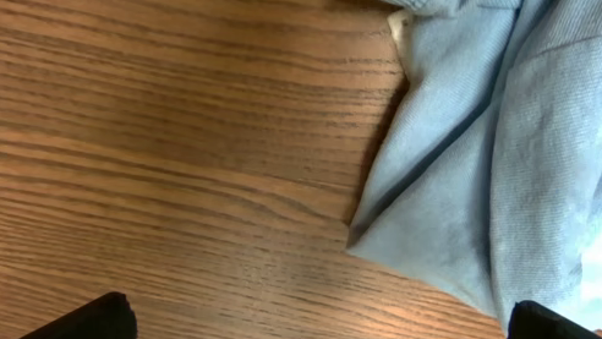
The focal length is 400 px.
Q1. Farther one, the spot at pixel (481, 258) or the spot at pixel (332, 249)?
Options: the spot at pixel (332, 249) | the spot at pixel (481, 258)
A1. the spot at pixel (332, 249)

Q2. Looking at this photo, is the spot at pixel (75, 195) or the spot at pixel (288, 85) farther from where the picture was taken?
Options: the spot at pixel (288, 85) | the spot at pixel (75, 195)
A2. the spot at pixel (75, 195)

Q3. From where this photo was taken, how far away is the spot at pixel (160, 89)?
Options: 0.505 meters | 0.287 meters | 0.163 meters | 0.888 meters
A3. 0.163 meters

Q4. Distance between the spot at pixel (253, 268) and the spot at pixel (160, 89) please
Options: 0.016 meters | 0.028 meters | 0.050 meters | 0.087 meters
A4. 0.087 meters

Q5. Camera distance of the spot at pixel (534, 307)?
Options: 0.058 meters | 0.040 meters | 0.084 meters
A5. 0.084 meters

